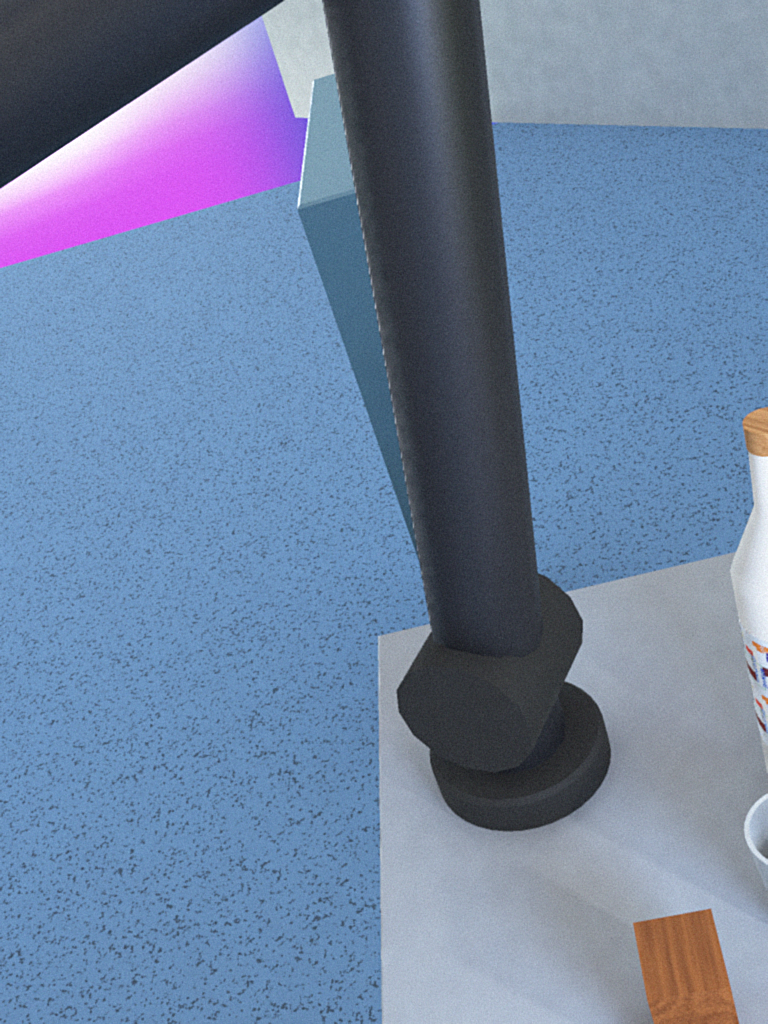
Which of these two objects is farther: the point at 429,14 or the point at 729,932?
the point at 729,932

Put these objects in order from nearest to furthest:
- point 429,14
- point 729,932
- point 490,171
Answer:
1. point 429,14
2. point 490,171
3. point 729,932

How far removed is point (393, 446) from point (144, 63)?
47.89 inches

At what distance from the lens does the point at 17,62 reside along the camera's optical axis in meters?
0.691

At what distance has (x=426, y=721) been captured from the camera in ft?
3.187

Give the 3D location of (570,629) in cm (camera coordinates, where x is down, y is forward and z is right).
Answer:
(8.8, 98.7, 14.0)

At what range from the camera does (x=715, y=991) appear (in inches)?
29.93

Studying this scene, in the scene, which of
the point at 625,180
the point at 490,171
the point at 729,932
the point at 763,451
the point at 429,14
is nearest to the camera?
the point at 429,14

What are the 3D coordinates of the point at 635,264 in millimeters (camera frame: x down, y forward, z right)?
(-704, 3754, 716)

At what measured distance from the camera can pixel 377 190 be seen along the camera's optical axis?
724 mm

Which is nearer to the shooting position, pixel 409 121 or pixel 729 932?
pixel 409 121

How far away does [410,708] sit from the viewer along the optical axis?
3.182 ft

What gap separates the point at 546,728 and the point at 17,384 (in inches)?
143.81

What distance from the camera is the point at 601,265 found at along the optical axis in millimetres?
3811

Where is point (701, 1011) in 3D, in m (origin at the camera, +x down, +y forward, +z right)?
(0.292, 0.771, 0.185)

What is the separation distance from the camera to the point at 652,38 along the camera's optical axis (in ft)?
14.346

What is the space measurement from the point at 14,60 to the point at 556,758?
615 mm

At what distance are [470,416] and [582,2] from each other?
4086 mm

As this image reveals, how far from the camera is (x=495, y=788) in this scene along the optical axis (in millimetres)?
991

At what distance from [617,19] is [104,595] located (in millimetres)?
2677

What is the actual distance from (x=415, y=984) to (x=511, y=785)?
0.530ft

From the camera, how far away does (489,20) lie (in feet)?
15.778
